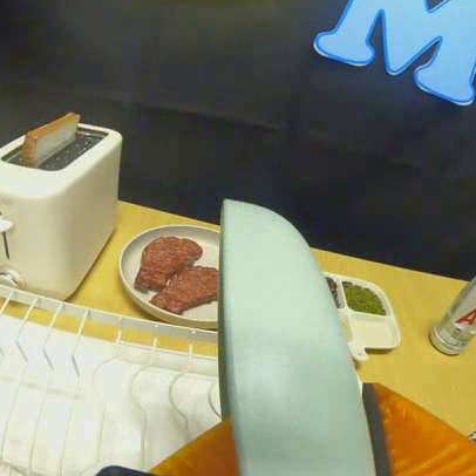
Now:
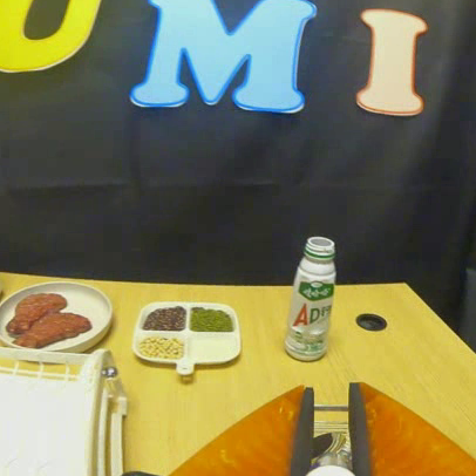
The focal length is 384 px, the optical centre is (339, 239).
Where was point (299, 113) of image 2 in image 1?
[466, 107]
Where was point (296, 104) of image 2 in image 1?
[467, 98]
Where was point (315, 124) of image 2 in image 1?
[473, 122]
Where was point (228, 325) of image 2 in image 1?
[379, 307]
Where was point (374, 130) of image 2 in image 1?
out of view
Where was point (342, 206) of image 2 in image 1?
[472, 205]
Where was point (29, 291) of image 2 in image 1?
[158, 232]
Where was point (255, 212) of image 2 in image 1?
[395, 191]
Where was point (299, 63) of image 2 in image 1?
out of view
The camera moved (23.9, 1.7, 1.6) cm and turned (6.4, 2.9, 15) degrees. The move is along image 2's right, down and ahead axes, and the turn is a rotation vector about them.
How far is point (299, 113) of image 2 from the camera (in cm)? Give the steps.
In image 1: (466, 107)
Lens distortion: too large to triangulate
Estimated depth ≈ 78.2 cm
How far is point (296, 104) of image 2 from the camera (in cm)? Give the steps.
In image 1: (467, 98)
Lens distortion: too large to triangulate
Estimated depth ≈ 77.2 cm
